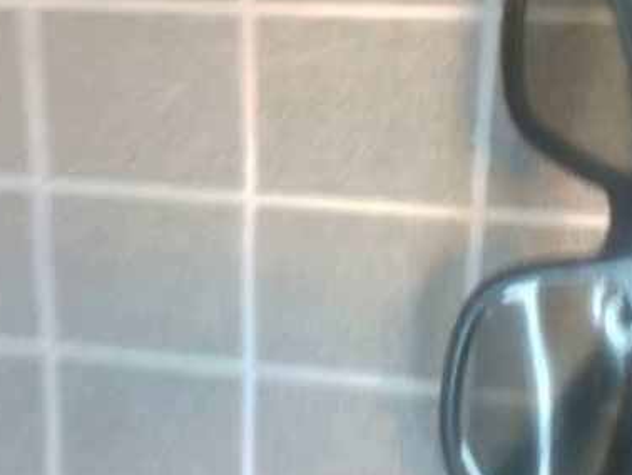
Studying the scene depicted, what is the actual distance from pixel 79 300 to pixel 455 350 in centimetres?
8.8

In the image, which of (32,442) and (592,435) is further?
(32,442)

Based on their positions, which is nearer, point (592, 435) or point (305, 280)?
point (592, 435)

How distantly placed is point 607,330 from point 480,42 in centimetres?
6.2

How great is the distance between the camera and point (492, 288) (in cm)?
19.8

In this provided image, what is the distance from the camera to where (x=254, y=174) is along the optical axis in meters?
0.216

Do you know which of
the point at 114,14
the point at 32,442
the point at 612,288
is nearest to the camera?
the point at 612,288

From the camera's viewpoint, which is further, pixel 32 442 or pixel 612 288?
pixel 32 442

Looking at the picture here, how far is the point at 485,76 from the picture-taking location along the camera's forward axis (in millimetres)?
201

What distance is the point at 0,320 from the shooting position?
23.7 cm

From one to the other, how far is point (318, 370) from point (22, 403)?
74 millimetres

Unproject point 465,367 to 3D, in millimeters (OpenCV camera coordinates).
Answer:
(31, 27, 206)

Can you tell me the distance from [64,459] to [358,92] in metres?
0.113

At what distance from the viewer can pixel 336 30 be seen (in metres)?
0.206

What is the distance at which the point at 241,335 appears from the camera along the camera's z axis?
0.735 ft

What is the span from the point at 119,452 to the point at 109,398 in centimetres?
1.3

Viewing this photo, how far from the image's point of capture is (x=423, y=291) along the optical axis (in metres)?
0.212

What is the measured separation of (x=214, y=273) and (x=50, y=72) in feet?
0.182

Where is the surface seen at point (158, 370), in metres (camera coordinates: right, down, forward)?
(-0.036, 0.031, 0.230)

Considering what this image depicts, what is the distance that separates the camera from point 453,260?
0.210m

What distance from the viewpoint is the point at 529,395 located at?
204 mm

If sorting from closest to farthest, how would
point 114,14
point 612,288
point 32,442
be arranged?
point 612,288, point 114,14, point 32,442

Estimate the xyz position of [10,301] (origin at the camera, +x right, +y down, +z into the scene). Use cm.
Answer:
(-7.1, 1.5, 23.5)
